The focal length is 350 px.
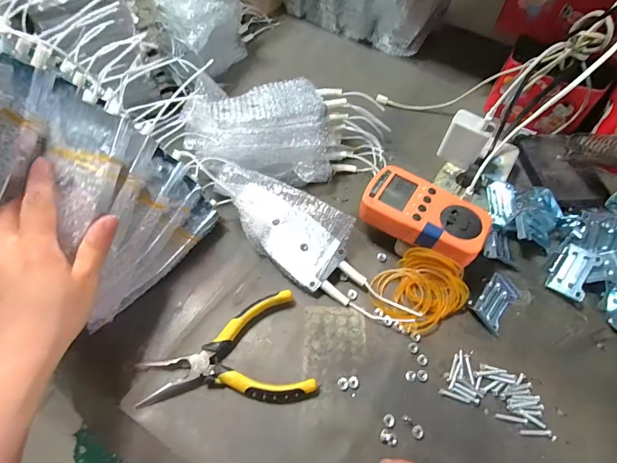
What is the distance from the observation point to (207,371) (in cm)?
31.7

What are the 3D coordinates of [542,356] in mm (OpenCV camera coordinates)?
(238, 127, 343)

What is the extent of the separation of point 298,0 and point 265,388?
2.167ft

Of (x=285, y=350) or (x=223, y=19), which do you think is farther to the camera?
(x=223, y=19)

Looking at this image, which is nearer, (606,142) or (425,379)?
(425,379)

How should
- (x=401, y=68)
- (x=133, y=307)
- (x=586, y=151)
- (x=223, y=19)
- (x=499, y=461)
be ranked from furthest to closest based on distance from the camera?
(x=401, y=68), (x=223, y=19), (x=586, y=151), (x=133, y=307), (x=499, y=461)

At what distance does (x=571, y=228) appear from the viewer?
0.398 metres

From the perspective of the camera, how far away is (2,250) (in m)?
0.253

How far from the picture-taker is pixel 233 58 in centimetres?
57.9

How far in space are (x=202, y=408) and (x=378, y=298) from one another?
0.194 metres

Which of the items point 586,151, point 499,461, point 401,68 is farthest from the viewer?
point 401,68

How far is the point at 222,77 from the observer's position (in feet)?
1.849

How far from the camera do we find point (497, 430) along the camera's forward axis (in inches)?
11.99

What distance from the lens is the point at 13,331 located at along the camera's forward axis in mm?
244

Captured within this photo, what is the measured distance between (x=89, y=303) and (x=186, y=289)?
9.9 centimetres

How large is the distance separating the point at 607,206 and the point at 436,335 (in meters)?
0.297

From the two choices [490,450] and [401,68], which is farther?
[401,68]

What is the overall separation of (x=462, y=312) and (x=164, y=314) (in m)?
0.305

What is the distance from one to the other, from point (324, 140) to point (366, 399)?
28.5cm

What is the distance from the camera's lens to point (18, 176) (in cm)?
29.5

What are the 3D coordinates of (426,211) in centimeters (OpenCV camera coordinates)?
(12.1, -2.0, 35.1)

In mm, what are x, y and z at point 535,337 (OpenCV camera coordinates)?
(239, 112, 354)

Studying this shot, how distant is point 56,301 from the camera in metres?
0.256
